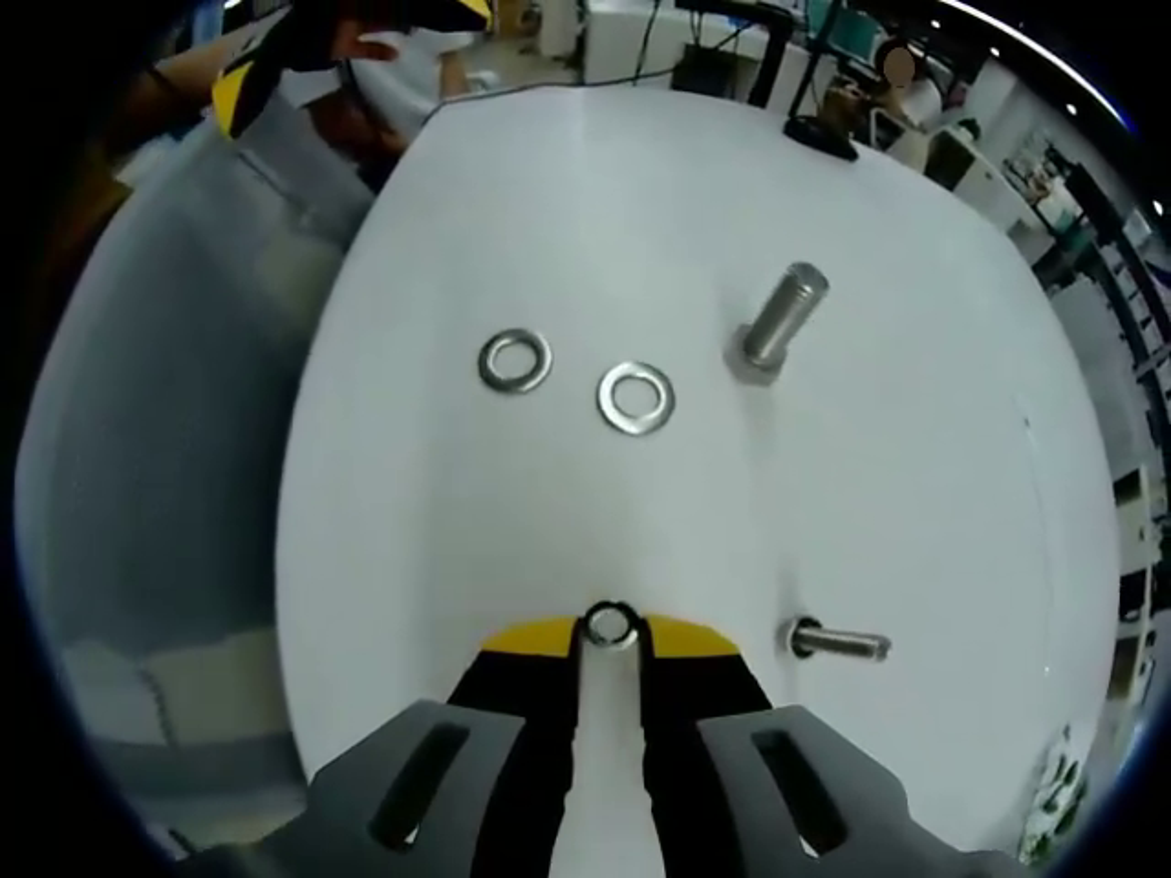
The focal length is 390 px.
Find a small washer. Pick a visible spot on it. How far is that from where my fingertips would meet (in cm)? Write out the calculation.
Where the fingertips would meet: at (611, 623), depth ≈ 12.5 cm
Small washer: at (635, 425), depth ≈ 16.9 cm
Forward = object depth − fingertip depth = 16.9 − 12.5 = 4.4 cm
Right of the fingertips ≈ 1.2 cm
Down from the fingertips ≈ -7.1 cm
Straight-line distance = √(forward² + right² + down²) = √(4.4² + 1.2² + (-7.1)²) = 8.4 cm
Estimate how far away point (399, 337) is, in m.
0.18
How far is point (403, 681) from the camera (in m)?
0.13
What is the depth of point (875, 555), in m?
0.15
